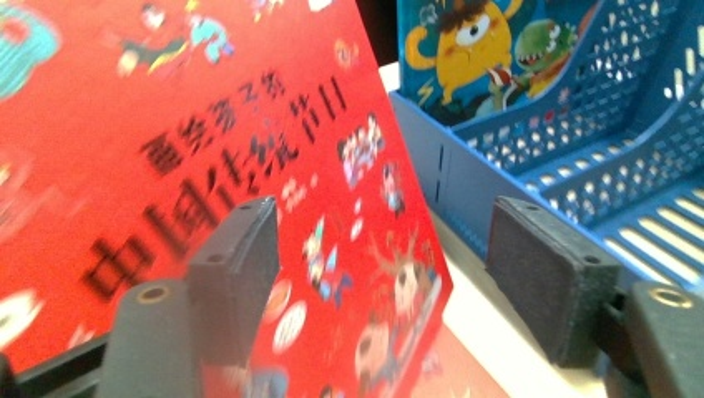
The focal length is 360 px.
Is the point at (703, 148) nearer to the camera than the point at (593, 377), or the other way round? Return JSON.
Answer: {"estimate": "point at (593, 377)"}
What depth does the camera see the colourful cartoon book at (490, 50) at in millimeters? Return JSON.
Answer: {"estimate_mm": 332}
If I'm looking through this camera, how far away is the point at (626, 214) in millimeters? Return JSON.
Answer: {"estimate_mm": 305}
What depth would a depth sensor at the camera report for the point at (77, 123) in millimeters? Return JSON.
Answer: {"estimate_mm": 99}
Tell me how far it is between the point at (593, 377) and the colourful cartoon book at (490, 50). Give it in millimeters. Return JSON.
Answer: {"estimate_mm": 271}
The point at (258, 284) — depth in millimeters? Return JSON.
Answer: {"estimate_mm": 82}
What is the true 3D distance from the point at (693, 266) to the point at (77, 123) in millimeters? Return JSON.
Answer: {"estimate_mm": 373}
